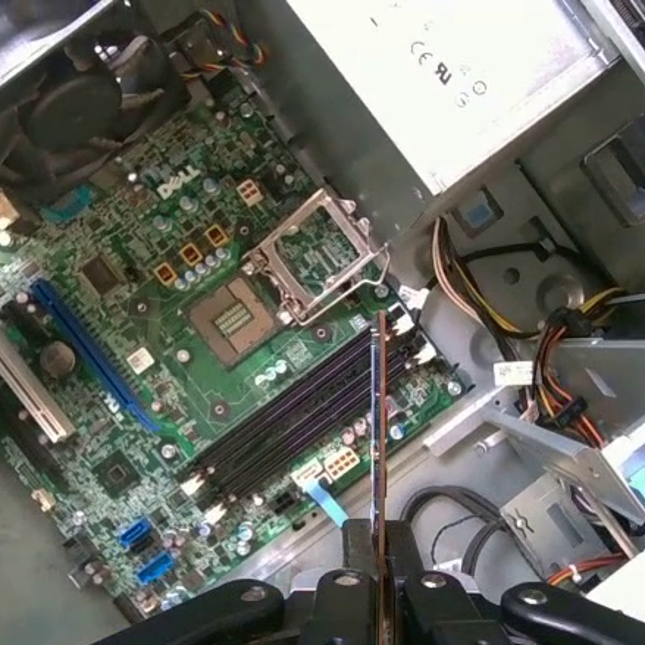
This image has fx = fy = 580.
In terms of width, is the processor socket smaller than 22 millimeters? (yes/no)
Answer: No.
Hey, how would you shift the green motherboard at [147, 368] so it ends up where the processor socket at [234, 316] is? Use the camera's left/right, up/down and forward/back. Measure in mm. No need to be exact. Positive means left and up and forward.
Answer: [-51, 30, -1]
